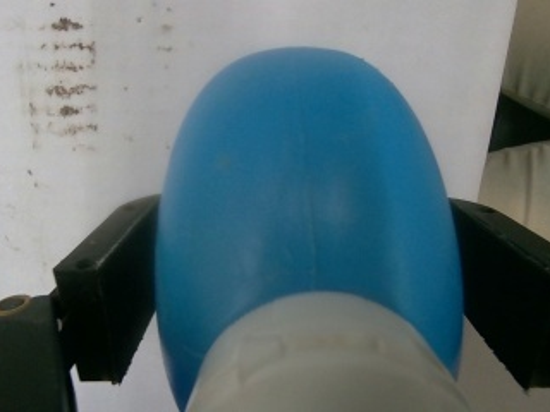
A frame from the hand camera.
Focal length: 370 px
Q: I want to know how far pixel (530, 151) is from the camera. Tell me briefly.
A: The camera sees pixel (530, 151) at a depth of 36.7 cm.
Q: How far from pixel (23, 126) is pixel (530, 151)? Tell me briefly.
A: The actual distance between pixel (530, 151) and pixel (23, 126) is close to 42.3 cm.
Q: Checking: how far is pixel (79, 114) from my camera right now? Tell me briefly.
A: The camera is separated from pixel (79, 114) by 20.6 cm.
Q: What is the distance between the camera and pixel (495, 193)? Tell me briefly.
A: From the viewpoint of this photo, pixel (495, 193) is 34.3 cm away.
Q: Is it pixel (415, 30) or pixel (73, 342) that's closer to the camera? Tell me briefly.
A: Looking at pixel (415, 30) and pixel (73, 342), the camera sits closer to pixel (73, 342).
